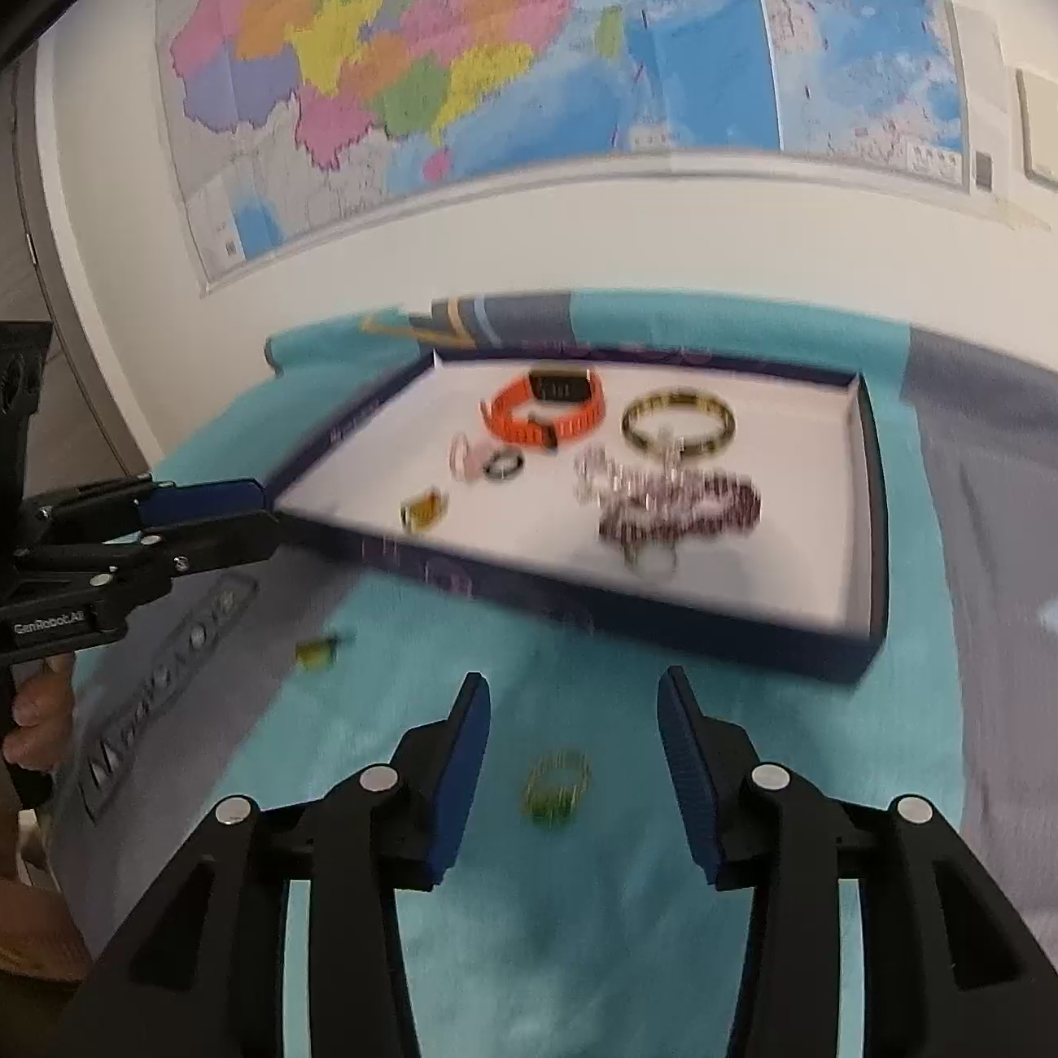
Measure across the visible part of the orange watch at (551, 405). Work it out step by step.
Physical span ≈ 6.9 cm
Edges: (494, 435), (599, 380)
Apparent span = √((599 - 494)² + (435 - 380)²) = 119 px
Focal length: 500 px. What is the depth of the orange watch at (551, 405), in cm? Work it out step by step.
Depth = focal length · physical span / apparent span = 500 · 6.9 / 119 = 29.0 cm
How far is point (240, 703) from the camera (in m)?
0.18
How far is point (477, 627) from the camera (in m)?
0.19
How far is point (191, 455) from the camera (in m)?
0.39
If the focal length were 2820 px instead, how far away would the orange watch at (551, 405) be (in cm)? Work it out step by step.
Depth = focal length · physical span / apparent span = 2820 · 6.9 / 119 = 163.5 cm
